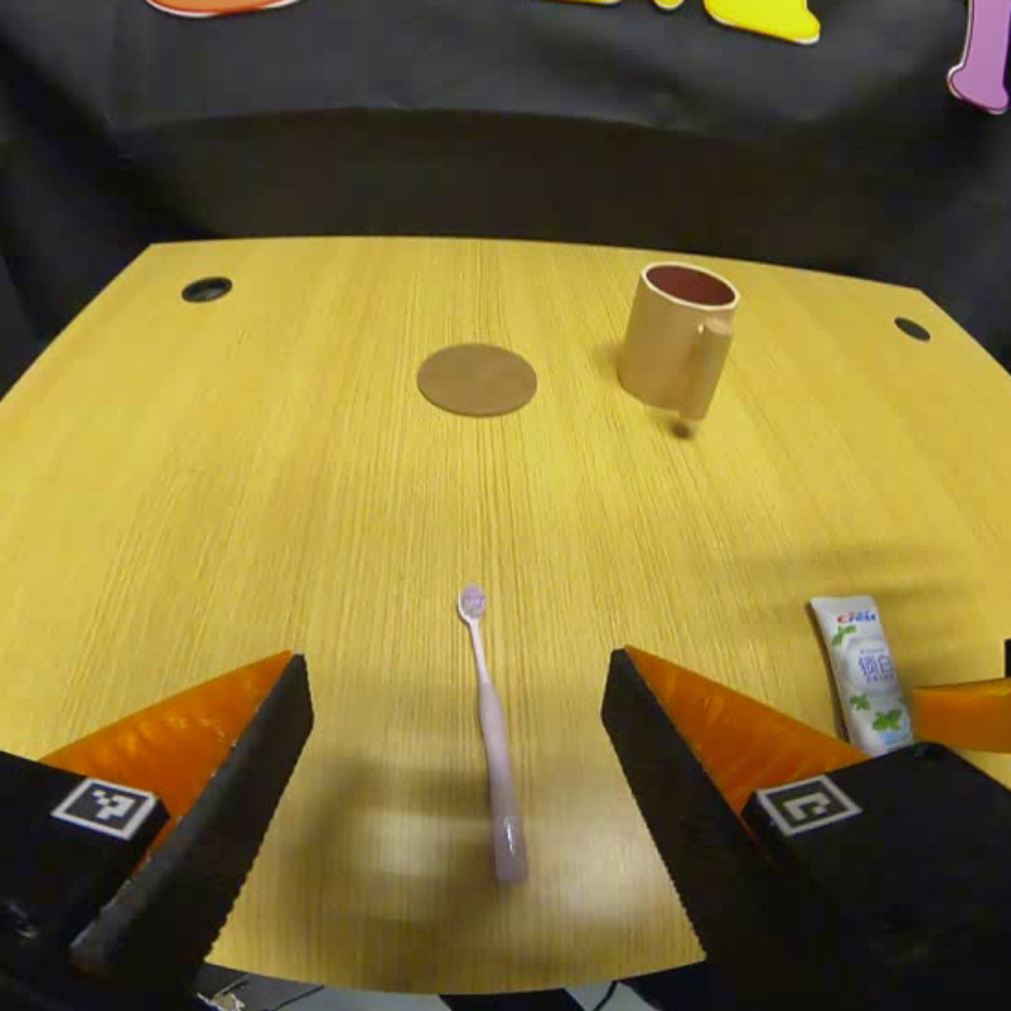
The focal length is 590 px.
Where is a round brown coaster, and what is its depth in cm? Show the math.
Position in the image: (477, 380)
Endpoints: (417, 380), (536, 380)
Span in pixels = 536 - 417 = 119 px
Actual span ≈ 8.1 cm
Depth = focal length * actual span / span in pixels = 590 * 8.1 / 119 = 40.2 cm
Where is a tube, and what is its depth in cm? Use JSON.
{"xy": [862, 673], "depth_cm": 21.3}
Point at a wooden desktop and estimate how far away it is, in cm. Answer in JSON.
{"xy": [177, 492], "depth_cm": 30.4}
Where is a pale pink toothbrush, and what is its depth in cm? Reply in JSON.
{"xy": [494, 732], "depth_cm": 20.6}
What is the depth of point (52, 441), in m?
0.324
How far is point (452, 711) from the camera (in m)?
0.218
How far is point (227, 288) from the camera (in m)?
0.484
